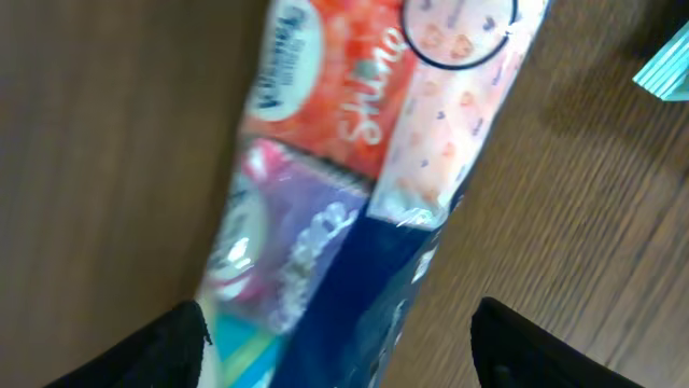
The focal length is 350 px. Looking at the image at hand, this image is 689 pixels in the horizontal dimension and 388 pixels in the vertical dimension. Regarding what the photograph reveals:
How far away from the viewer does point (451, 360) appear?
0.151m

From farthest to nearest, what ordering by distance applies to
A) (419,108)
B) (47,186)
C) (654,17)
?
(47,186) > (654,17) > (419,108)

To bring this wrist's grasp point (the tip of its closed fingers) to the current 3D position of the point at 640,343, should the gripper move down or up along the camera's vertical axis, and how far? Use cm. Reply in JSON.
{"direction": "down", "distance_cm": 2.0}

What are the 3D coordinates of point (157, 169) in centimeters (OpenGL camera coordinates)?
(-10.5, 1.4, -19.6)

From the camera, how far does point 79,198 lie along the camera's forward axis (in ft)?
0.728

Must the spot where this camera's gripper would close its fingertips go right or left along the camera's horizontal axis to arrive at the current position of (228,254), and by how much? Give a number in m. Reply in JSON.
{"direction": "left", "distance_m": 0.036}

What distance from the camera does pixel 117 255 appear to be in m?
0.215

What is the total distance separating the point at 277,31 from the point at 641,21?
120mm

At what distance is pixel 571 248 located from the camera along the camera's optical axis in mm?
130

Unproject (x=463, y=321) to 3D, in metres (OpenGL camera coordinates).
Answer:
(0.050, -0.054, -0.147)

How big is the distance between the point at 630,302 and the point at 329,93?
0.131 m

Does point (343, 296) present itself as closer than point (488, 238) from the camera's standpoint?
Yes

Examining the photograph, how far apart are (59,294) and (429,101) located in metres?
0.282

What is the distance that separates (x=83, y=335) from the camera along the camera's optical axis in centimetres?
23.7

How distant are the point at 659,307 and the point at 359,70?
0.134 meters

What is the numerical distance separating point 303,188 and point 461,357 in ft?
0.348

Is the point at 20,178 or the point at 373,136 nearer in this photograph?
the point at 373,136

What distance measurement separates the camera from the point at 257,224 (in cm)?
10.7

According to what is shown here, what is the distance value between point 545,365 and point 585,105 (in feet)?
0.328

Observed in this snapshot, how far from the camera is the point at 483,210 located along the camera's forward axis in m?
0.140

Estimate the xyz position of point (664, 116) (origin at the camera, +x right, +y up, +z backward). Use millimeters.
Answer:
(108, 26, -116)

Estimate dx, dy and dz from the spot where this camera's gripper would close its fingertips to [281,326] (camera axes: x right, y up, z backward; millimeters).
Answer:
(-19, -7, -14)

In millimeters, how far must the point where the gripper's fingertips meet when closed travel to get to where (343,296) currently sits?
9

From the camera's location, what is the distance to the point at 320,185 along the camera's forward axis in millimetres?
100

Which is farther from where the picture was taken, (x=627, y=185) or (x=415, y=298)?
(x=415, y=298)

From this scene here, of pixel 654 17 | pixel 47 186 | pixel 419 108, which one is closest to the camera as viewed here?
pixel 419 108

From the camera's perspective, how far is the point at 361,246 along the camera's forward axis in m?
0.100
